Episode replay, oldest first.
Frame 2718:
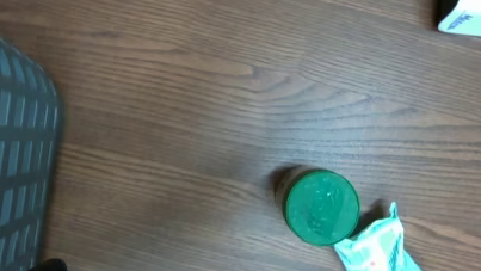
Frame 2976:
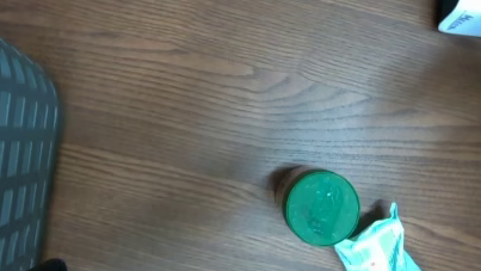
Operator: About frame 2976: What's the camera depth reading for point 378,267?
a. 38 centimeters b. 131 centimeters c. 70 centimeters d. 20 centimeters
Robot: a
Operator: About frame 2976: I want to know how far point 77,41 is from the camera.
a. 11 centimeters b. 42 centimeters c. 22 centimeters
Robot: b
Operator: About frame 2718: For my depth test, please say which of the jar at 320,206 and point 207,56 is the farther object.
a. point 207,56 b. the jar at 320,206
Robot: a
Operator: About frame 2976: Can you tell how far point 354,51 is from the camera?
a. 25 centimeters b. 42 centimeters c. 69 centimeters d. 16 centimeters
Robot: b
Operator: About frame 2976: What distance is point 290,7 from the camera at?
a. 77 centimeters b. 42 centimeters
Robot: b
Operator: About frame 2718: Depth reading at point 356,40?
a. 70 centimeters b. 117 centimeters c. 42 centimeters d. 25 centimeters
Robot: c
